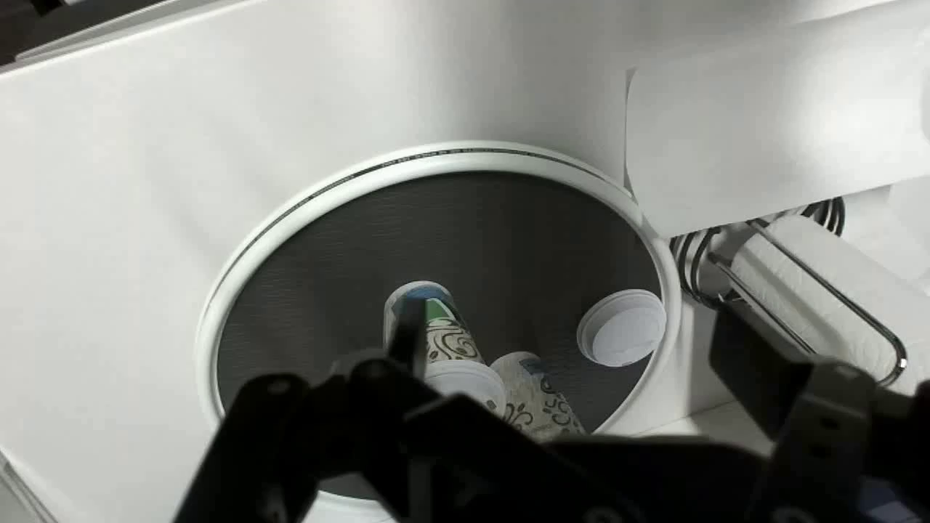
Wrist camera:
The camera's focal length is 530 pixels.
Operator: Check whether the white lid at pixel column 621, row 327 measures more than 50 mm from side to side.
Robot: yes
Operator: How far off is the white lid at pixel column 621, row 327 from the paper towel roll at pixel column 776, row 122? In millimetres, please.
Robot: about 217 mm
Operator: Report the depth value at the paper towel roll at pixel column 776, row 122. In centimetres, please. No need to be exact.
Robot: about 42 cm
